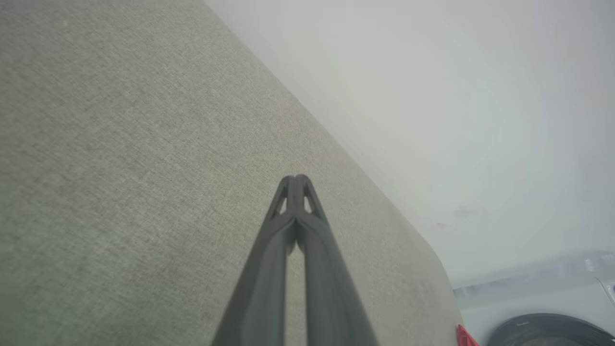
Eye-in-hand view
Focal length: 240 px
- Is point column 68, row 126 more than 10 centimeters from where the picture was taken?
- Yes.
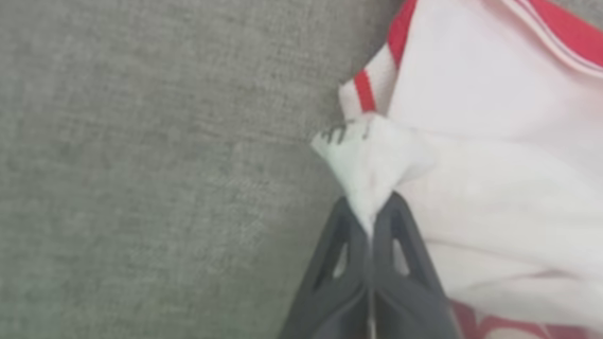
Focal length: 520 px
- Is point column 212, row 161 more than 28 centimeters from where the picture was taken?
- No.
